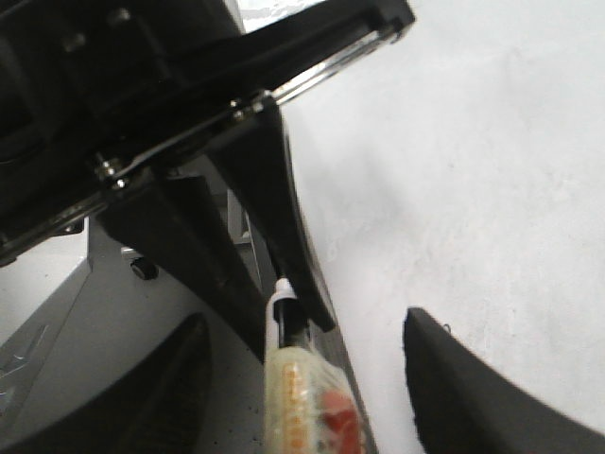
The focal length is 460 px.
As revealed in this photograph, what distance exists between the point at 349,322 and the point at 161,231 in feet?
0.499

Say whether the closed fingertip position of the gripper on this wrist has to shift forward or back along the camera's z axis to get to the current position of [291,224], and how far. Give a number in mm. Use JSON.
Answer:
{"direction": "forward", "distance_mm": 23}

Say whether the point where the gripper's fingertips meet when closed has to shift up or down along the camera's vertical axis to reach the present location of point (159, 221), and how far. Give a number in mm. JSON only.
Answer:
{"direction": "up", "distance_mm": 30}

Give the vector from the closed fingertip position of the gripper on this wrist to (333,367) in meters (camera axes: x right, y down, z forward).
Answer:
(0.006, 0.008, 0.005)

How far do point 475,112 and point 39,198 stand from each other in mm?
213

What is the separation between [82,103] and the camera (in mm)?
120

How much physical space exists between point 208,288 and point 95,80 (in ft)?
0.217

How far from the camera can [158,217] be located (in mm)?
134

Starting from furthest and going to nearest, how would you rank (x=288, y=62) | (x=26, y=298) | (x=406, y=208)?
(x=26, y=298)
(x=406, y=208)
(x=288, y=62)

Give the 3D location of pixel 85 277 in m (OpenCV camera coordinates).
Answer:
(-0.188, 0.052, 0.398)

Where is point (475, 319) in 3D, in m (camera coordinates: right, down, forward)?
(0.078, 0.047, 0.215)

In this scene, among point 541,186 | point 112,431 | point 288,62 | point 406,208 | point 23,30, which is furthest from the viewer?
point 406,208

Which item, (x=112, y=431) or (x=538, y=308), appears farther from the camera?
(x=538, y=308)

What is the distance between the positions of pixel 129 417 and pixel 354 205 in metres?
0.227

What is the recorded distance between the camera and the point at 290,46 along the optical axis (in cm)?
13.8

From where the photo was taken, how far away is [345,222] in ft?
0.945

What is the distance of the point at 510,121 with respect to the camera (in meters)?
0.238

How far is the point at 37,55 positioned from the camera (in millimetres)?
117

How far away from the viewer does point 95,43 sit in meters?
0.113

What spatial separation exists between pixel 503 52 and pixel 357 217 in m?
0.121

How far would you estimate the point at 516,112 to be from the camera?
0.238 m

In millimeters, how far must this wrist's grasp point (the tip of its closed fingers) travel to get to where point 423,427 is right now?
33

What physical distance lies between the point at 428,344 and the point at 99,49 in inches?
3.99

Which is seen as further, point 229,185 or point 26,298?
point 26,298

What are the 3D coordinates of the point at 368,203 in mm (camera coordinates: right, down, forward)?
(38, -8, 281)

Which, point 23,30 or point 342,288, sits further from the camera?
point 342,288

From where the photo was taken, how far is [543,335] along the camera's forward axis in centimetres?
19.4
